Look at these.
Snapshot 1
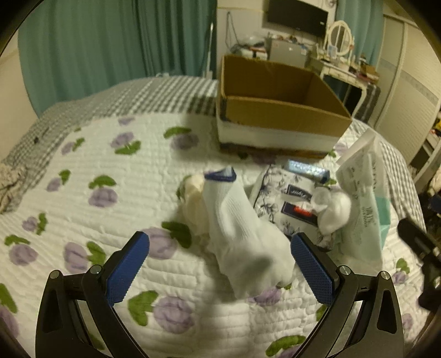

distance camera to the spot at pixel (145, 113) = 319 mm
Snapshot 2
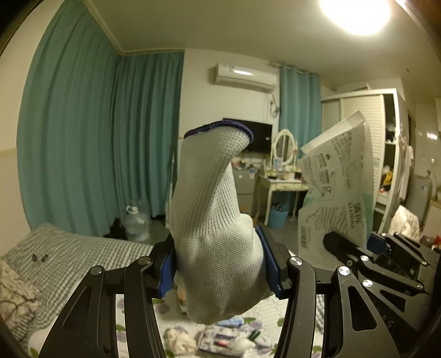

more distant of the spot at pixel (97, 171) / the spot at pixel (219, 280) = the spot at pixel (97, 171)
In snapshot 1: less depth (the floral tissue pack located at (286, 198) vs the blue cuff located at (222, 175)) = the blue cuff
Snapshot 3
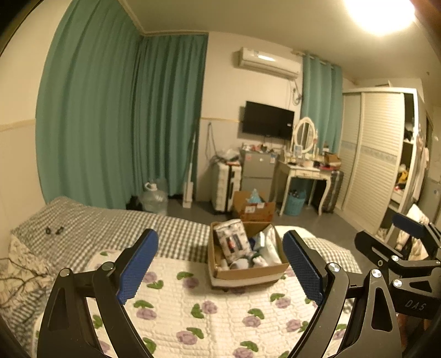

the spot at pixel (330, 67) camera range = 1785 mm
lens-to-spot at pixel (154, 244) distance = 105 mm
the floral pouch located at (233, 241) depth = 457 mm
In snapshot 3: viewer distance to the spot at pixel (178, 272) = 436 mm
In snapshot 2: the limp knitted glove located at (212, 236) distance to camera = 92 mm
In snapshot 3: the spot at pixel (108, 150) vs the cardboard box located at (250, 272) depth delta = 1024 mm
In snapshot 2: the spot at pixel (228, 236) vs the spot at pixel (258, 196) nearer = the spot at pixel (228, 236)
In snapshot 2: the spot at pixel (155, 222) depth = 2171 mm
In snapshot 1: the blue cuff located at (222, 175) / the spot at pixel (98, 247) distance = 174 mm
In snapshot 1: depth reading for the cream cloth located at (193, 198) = 193 mm
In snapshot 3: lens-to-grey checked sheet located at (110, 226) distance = 563 mm
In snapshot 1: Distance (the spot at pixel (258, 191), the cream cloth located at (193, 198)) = 76 mm
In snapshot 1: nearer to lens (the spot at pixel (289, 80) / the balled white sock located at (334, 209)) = the balled white sock located at (334, 209)
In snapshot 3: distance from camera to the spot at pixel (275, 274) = 407 mm
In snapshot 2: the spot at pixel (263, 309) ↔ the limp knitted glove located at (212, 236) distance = 496 mm
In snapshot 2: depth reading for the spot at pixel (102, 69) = 1198 mm
